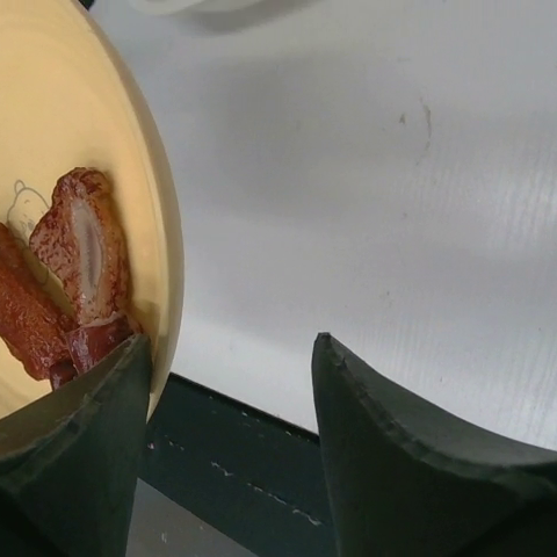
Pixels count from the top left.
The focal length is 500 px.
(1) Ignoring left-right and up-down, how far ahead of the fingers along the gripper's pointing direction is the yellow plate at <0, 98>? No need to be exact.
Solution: Approximately 0.11 meters
